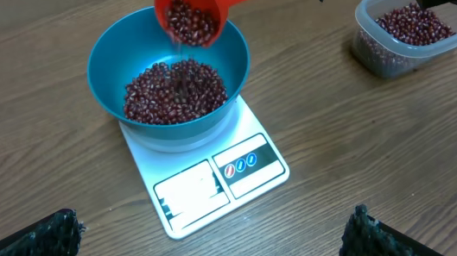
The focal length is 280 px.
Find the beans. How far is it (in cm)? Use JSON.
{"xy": [172, 92], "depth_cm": 32.6}
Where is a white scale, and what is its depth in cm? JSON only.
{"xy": [223, 174], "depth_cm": 31.5}
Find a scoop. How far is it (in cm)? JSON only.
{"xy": [189, 10], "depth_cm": 24.6}
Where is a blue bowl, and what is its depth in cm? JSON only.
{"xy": [111, 59], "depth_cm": 32.1}
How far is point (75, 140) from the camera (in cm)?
36.1
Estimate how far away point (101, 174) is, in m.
0.337
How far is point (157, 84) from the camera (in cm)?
33.8
